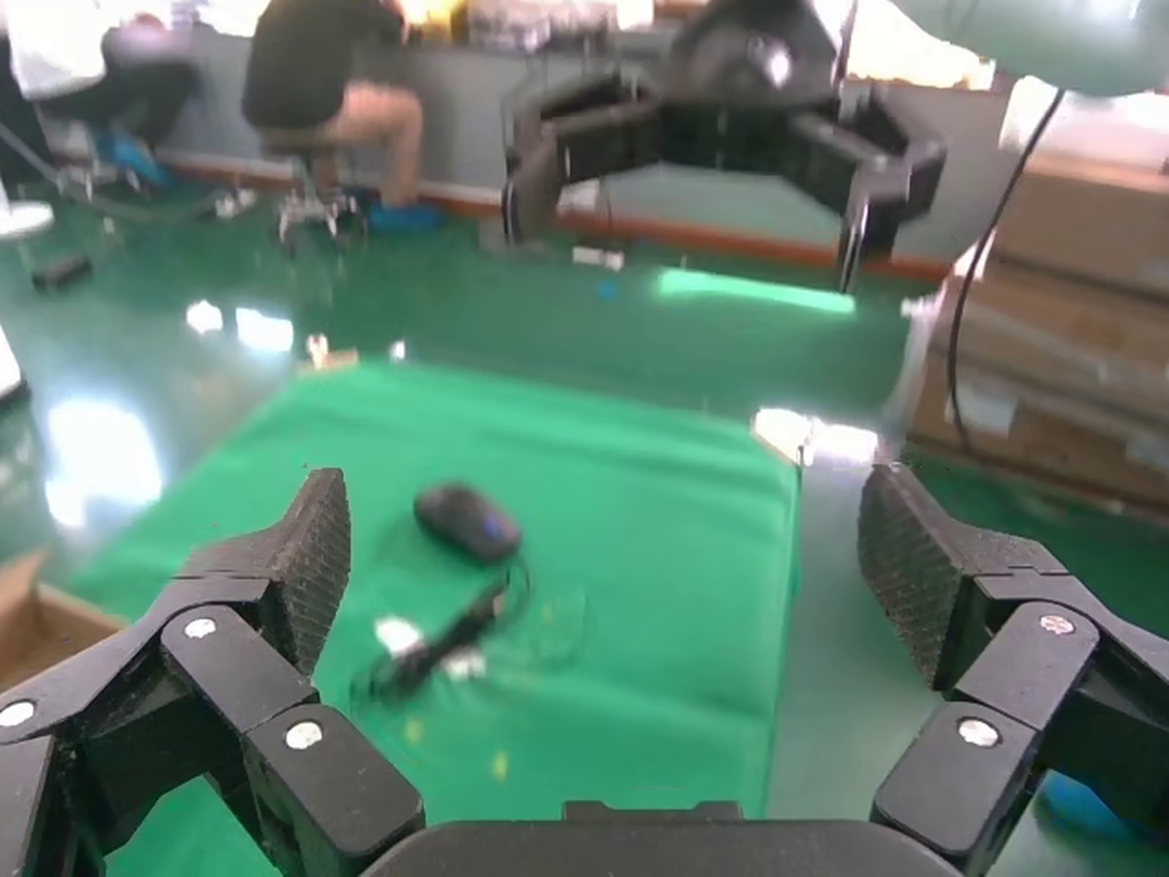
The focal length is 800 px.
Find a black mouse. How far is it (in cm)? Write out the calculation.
Pixel: (461, 516)
Edges: (424, 492), (514, 552)
Size in the image = sqrt((514 - 424)^2 + (552 - 492)^2) = 108 px
Real size: about 9.8 cm
Depth = focal length * real size / size in the image = 800 * 9.8 / 108 = 72.6 cm
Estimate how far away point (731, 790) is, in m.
0.53
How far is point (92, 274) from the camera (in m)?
3.11
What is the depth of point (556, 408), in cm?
89.2
